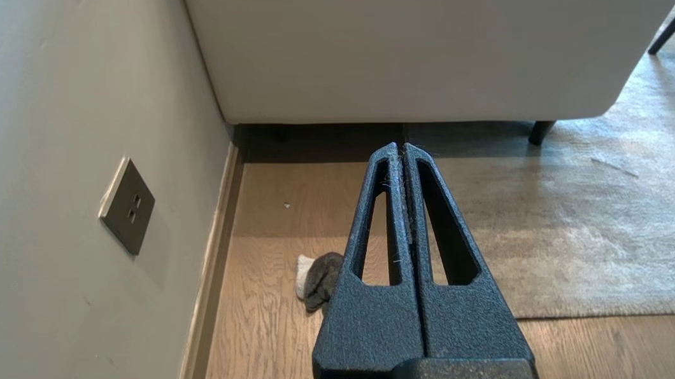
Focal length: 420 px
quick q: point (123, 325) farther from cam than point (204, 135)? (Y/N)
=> N.
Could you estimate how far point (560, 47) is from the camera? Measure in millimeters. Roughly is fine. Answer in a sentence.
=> The camera is separated from point (560, 47) by 737 mm.
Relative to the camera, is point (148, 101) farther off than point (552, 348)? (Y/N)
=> N.
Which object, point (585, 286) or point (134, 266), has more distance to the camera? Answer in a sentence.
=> When point (585, 286) and point (134, 266) are compared by camera distance, the farther is point (585, 286).
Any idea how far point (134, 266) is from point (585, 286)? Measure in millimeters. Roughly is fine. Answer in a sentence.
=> Point (134, 266) and point (585, 286) sit about 789 mm from each other.
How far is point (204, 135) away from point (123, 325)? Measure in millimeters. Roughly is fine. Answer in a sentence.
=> The direct distance between point (204, 135) and point (123, 325) works out to 380 mm.
